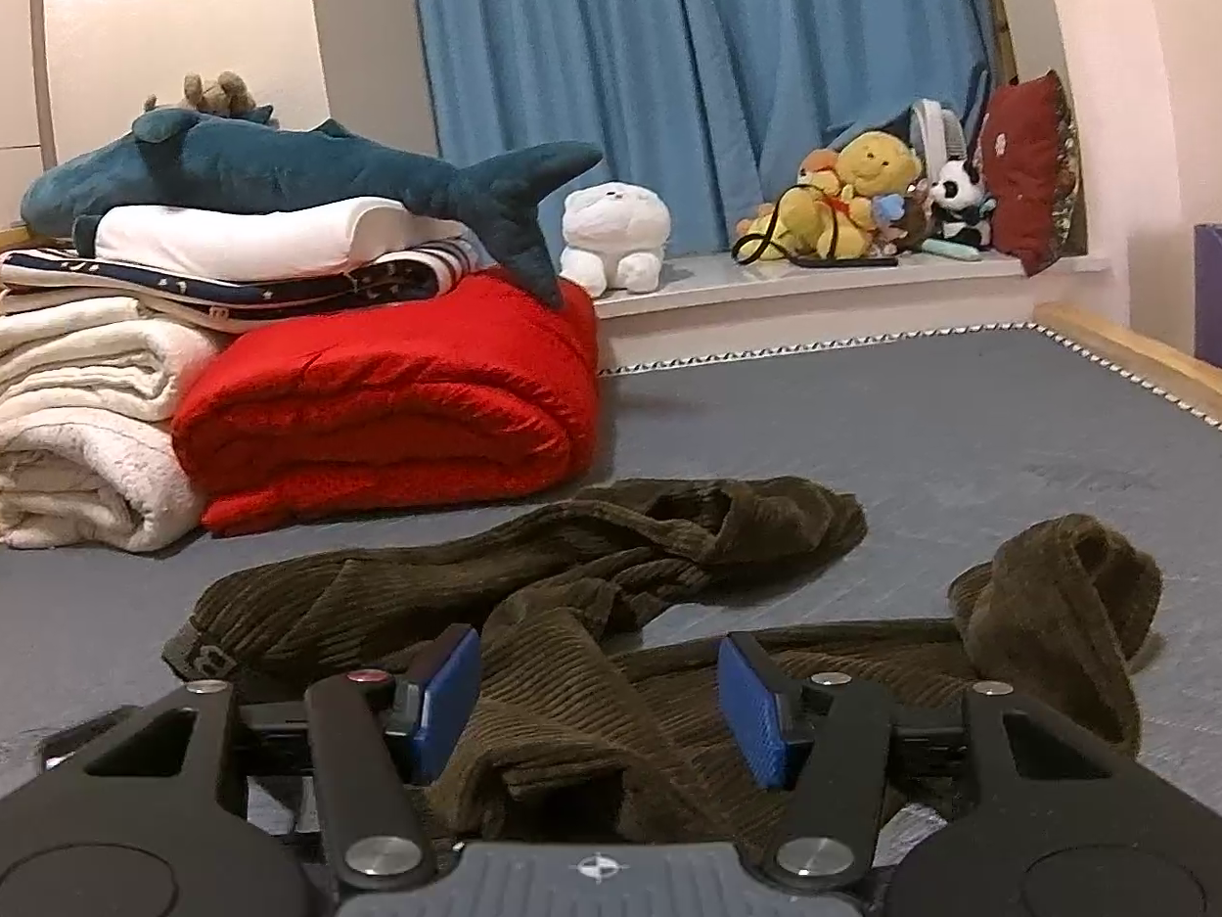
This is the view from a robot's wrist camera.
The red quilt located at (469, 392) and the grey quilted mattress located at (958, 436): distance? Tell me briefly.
~62.0 cm
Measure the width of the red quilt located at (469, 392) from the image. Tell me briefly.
27.1 cm or so.
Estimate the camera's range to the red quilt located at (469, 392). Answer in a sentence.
The camera is 85.9 cm from the red quilt located at (469, 392).
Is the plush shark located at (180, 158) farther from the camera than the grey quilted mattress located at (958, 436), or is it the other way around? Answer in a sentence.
I'd go with the plush shark.
